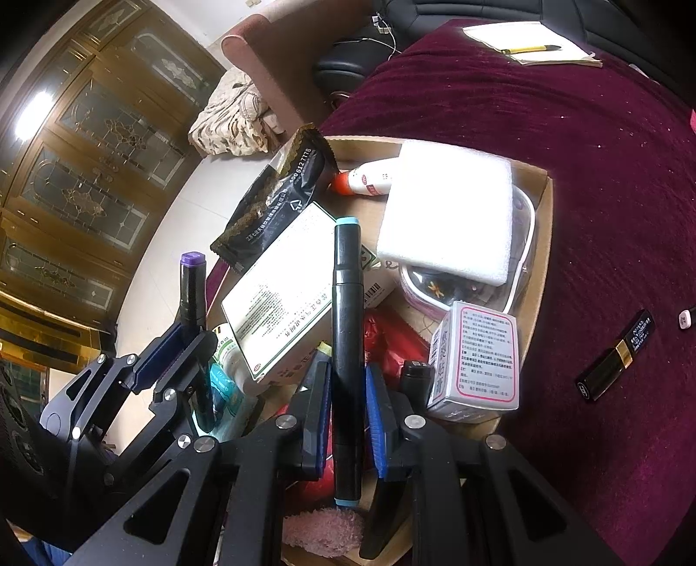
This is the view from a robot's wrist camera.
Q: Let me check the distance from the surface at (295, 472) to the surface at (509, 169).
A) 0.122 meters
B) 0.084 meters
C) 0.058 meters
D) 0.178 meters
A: D)
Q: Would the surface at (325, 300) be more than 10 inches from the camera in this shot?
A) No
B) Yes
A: A)
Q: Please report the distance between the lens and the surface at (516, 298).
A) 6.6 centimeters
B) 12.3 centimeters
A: B)
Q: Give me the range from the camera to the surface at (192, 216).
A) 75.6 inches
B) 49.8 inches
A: A)
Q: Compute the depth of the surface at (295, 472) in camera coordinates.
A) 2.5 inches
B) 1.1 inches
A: A)
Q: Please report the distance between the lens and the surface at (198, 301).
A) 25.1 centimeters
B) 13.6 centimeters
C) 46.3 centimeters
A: B)
